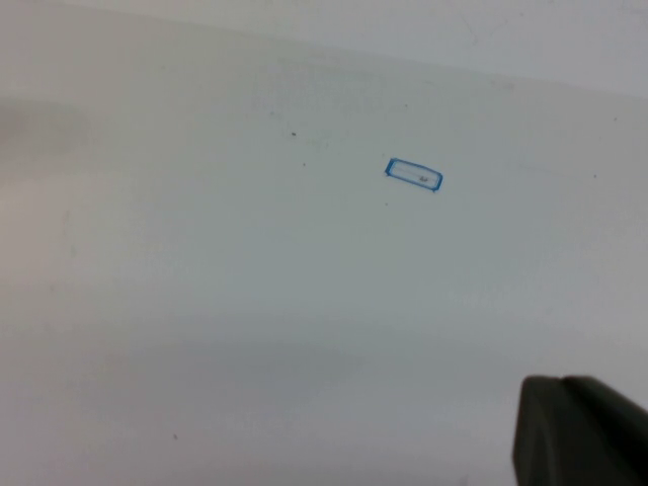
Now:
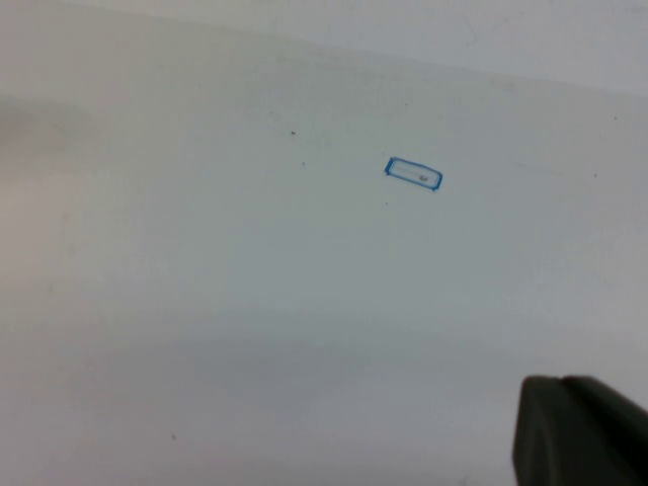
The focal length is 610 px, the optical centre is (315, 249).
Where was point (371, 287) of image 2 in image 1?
[371, 288]
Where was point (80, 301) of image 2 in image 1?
[81, 302]
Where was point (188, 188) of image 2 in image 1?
[189, 190]
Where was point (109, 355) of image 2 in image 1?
[110, 357]
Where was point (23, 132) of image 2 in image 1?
[24, 133]
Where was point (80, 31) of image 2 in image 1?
[80, 33]
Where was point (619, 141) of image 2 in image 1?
[618, 141]
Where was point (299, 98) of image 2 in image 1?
[299, 99]
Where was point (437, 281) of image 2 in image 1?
[437, 283]
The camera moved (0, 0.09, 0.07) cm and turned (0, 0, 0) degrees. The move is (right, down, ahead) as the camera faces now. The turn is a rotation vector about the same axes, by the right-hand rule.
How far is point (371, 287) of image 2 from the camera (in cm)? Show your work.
In image 1: (371, 288)
Lens distortion: small
Without the rotation = (371, 288) rotated by (0, 0, 0) degrees = (371, 288)
Shift in y = 288 − 287 = 1 px, too small to triangulate
Estimated depth ≈ 33.2 cm
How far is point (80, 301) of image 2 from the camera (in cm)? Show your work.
In image 1: (81, 302)
Lens distortion: small
Without the rotation = (81, 302) rotated by (0, 0, 0) degrees = (81, 302)
Shift in x = 81 − 80 = 1 px, too small to triangulate
Estimated depth ≈ 29.0 cm
